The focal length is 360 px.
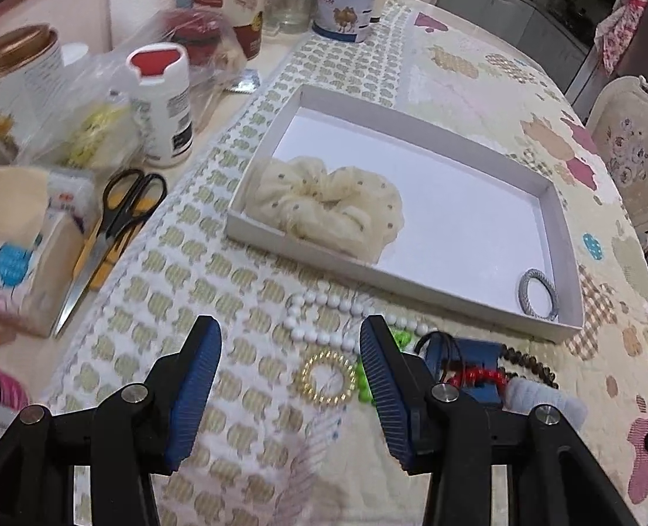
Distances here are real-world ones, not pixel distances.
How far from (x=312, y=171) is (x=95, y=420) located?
0.260 m

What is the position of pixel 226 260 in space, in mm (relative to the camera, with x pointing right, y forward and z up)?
(-74, 269, 1)

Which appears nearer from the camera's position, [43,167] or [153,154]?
[43,167]

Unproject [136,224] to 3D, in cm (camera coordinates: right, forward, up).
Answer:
(-15.3, 26.5, 2.9)

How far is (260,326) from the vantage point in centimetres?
25.1

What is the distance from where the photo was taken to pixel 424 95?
1.558ft

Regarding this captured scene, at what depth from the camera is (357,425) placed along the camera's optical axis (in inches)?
8.99

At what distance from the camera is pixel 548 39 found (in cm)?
207.4

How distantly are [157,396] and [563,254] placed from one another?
1.317ft

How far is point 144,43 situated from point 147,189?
15.3 cm

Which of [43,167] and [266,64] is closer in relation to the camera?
[43,167]

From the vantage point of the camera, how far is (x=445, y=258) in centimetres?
31.6

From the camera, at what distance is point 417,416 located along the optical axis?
0.247ft

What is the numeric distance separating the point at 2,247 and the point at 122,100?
0.166 metres

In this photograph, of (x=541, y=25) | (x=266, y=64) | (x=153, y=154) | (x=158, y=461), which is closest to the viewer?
(x=158, y=461)

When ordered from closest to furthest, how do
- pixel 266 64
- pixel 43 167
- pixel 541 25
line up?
1. pixel 43 167
2. pixel 266 64
3. pixel 541 25

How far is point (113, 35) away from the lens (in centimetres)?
31.8

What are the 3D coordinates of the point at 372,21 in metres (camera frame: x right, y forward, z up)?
(0.110, 0.608, 0.485)

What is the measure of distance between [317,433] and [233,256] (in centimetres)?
14.6

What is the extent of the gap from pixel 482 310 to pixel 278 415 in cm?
17.4

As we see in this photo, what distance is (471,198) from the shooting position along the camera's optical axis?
368 millimetres

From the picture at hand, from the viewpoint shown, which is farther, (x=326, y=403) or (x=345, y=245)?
(x=345, y=245)

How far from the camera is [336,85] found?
1.434 ft
